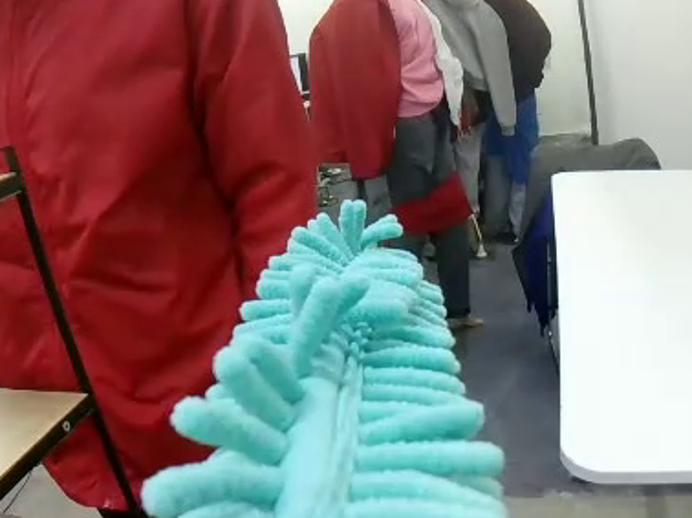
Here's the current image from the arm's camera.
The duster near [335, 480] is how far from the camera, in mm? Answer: 94
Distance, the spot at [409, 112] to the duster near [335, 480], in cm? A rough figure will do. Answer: 218
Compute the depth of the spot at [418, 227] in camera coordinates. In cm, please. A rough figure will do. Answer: 231
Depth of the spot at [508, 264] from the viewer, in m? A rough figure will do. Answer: 3.05
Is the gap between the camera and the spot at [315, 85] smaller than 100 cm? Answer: No
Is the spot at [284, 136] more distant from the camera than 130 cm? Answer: No
